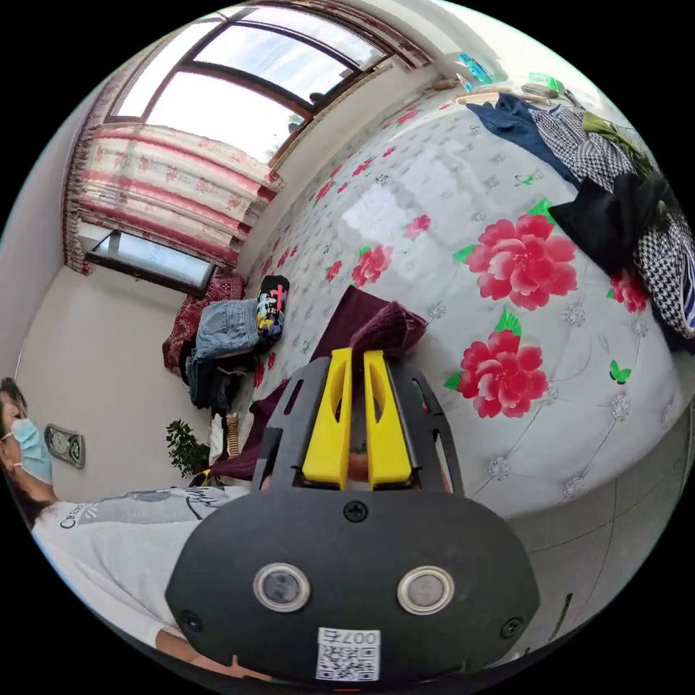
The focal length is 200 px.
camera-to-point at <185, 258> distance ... 1.95 metres.
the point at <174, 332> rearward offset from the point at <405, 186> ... 1.10 metres.
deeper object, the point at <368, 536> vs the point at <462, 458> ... The point at <462, 458>.
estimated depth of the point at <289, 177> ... 1.42 metres.
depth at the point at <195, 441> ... 1.38 metres.
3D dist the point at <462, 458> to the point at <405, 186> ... 0.88 metres.
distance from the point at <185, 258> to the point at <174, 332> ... 1.07 metres.
